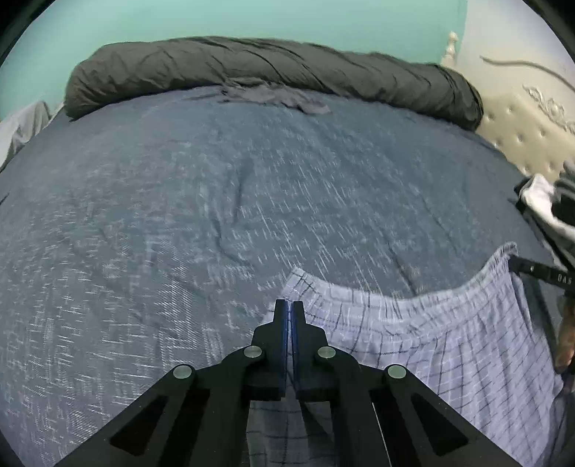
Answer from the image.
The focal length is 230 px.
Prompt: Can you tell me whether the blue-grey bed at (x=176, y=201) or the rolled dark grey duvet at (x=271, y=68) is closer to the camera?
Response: blue-grey bed

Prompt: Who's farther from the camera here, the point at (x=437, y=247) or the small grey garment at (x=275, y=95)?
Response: small grey garment at (x=275, y=95)

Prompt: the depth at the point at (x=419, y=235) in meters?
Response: 0.216

